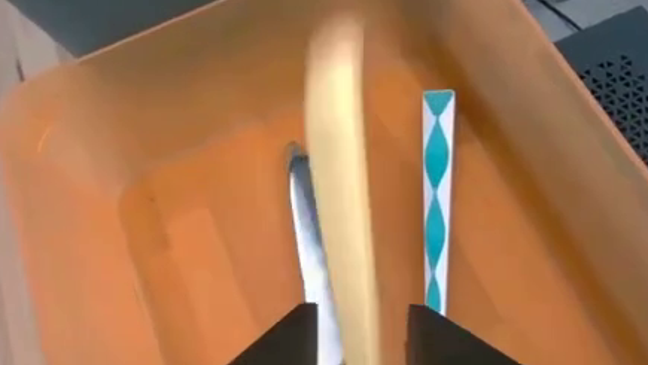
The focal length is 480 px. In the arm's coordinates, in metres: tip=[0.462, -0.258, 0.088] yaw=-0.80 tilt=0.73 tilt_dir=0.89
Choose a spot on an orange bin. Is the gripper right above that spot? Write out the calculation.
Orange bin: pixel (151, 210)
Spot straight below the gripper: (373, 363)
Gap right in the picture ~ -0.101 m
Gap up in the picture ~ 0.073 m
Picture right, in the arm's axes = (cos(yaw), sin(yaw)) = (cos(-0.80), sin(-0.80)) = (0.697, -0.717)
Picture up, in the arm's axes = (-sin(yaw), cos(yaw)) = (0.717, 0.697)
Move = gap right * picture right + gap up * picture up = -0.101 * (0.697, -0.717) + 0.073 * (0.717, 0.697) = (-0.018, 0.123) m
New position = tip + move = (0.462, -0.258) + (-0.018, 0.123) = (0.444, -0.135) m
Distance to move = sqrt((-0.018)**2 + 0.123**2) = 0.124 m
Lined up (within 0.02 m)? 0.124 >= 0.02, so no
